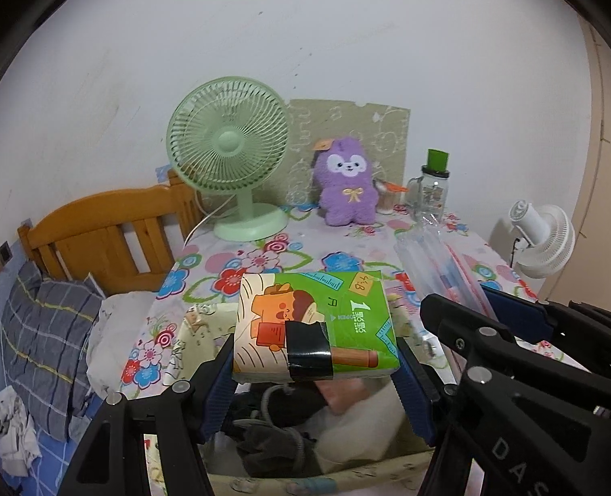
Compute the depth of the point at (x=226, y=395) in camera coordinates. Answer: 0.082 m.
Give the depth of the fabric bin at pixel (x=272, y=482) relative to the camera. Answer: 0.087 m.
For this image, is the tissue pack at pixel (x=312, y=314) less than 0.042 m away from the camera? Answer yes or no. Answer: No.
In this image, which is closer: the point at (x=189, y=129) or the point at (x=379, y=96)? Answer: The point at (x=189, y=129).
